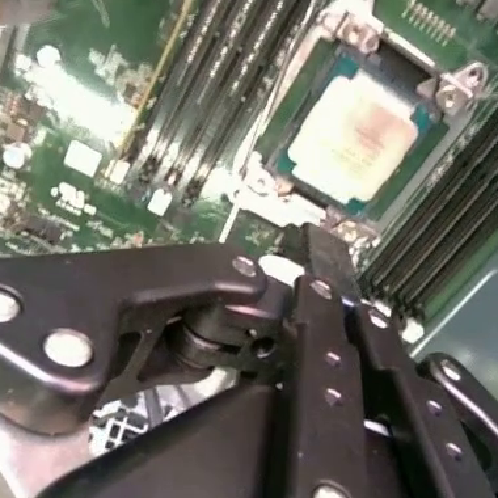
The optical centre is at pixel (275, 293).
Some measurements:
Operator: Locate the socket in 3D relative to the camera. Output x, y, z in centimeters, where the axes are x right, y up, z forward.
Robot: [6.9, 8.3, 20.5]
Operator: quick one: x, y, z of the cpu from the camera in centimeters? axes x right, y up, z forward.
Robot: [3.6, 6.6, 21.1]
